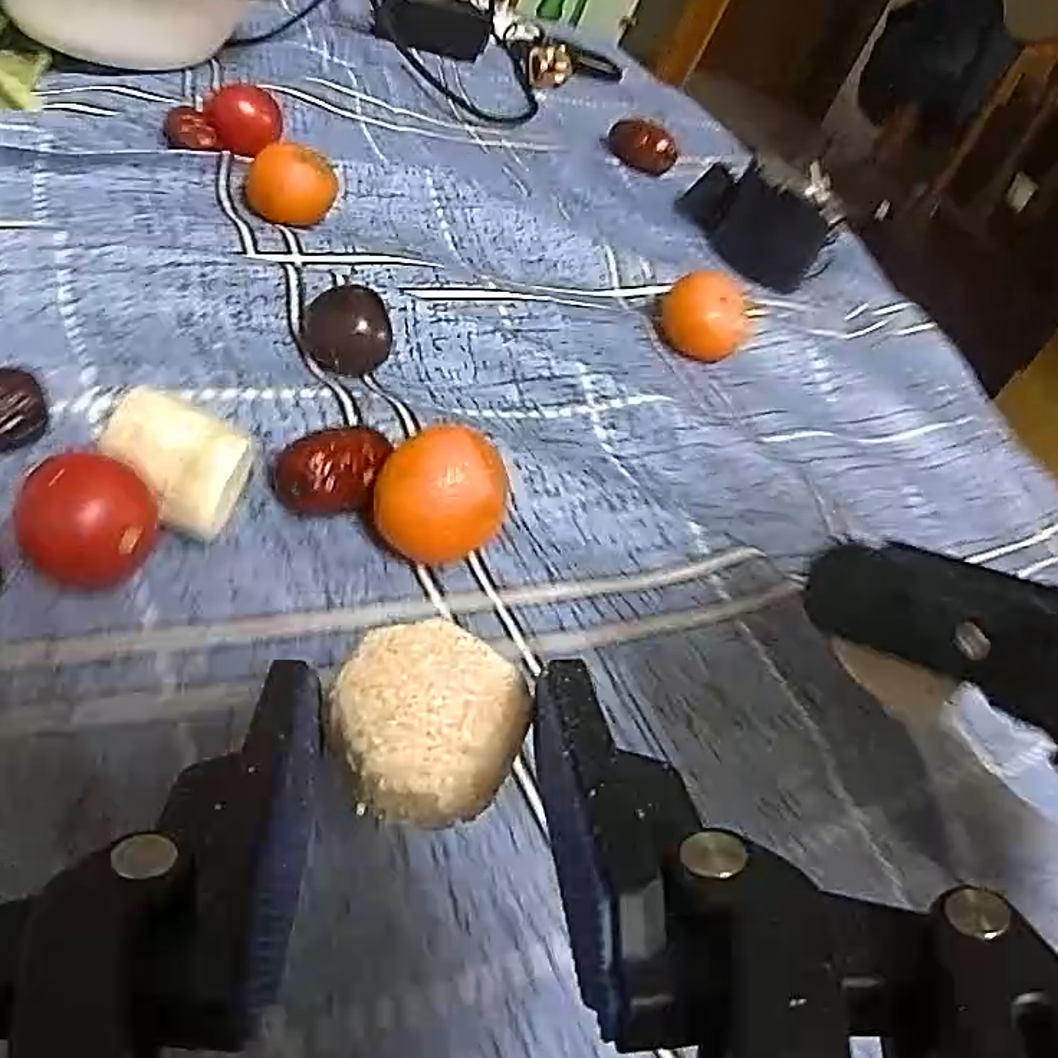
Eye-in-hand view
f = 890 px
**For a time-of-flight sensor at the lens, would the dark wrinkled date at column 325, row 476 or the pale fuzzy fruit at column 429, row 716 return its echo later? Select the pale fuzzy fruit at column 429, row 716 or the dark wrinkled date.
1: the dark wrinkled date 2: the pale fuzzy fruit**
1

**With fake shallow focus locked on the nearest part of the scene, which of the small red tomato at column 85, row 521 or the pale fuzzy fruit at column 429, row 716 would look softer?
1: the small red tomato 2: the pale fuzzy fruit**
1

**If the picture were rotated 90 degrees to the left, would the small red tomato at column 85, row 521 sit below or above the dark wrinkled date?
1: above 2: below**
2

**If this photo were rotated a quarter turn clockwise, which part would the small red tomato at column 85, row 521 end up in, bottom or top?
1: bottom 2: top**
2

